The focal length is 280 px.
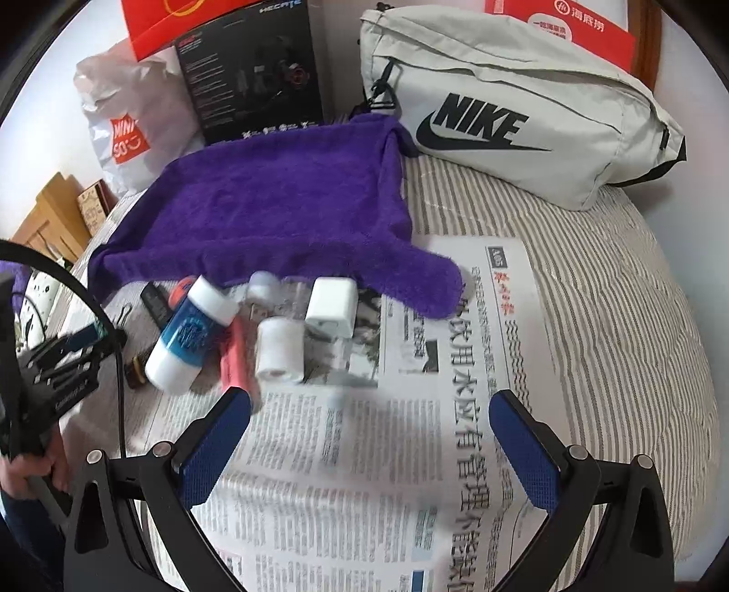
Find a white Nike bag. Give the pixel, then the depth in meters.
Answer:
(510, 100), 0.184 meters

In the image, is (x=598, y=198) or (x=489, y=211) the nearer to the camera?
(x=489, y=211)

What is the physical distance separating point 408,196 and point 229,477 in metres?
0.272

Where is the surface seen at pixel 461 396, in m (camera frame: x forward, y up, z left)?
(0.151, -0.051, -0.053)

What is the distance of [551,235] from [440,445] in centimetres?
21.4

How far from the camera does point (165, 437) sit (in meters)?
0.141

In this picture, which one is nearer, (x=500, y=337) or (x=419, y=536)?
(x=419, y=536)

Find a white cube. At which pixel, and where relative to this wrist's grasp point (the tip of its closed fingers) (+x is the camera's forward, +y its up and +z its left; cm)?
(331, 308), offset (3.5, 3.8, 2.4)

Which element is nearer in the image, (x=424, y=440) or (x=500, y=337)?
(x=424, y=440)

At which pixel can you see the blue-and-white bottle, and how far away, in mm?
(192, 337), 144 mm

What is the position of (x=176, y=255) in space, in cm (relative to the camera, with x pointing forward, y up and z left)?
(18.8, 4.5, 16.1)

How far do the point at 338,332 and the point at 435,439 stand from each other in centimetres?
8.7

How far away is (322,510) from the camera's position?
11.8 centimetres

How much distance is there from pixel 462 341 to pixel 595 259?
17.7 cm

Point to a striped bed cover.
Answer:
(615, 319)

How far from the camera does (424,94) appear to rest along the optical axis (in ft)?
0.726

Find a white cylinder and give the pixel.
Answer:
(280, 349)

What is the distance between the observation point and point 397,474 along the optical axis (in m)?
0.128

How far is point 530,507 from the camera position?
10.9cm

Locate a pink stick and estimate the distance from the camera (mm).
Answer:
[235, 360], 162 mm

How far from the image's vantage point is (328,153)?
29.6cm

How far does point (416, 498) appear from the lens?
0.385ft

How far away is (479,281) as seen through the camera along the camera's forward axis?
0.191 meters
